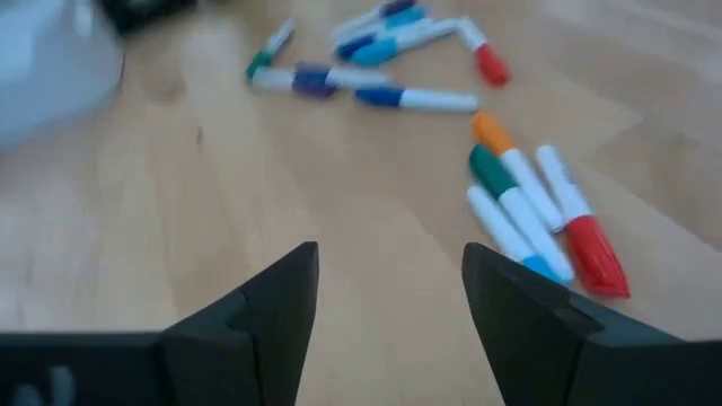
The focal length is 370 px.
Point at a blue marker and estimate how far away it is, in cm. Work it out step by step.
Pixel: (385, 96)
Endpoints: (355, 94), (478, 103)
Span in the image = sqrt((478 - 355)^2 + (103 - 94)^2) = 123 px
Actual span: about 8.7 cm
Depth = focal length * actual span / span in the image = 370 * 8.7 / 123 = 26.2 cm
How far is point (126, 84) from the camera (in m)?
0.394
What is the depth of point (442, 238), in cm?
19.3
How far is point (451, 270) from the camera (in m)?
0.181
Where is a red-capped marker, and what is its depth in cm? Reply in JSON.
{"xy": [600, 272], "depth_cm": 15.5}
